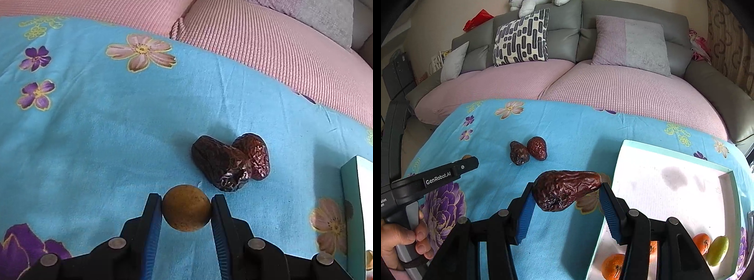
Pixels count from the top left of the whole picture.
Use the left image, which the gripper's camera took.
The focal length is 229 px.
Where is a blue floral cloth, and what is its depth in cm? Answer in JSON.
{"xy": [90, 138], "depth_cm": 18.6}
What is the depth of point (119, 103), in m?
0.21
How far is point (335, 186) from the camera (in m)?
0.23
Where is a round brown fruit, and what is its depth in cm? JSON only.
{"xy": [186, 207], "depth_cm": 10.6}
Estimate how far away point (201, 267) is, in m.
0.15
